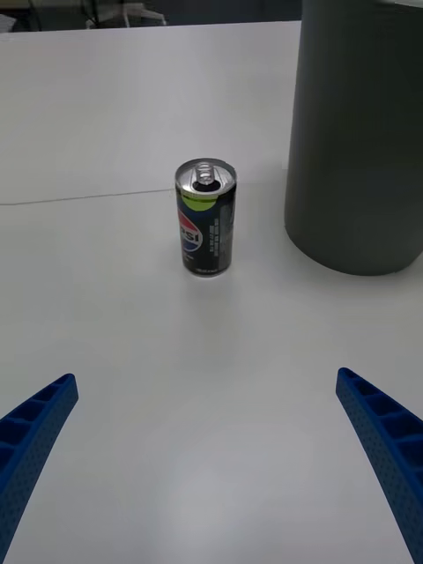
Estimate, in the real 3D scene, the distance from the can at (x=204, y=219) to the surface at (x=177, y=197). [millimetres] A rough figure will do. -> 30
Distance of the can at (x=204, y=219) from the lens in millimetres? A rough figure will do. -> 298
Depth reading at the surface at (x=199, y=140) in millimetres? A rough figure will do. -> 502
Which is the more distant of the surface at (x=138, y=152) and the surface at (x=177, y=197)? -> surface at (x=138, y=152)
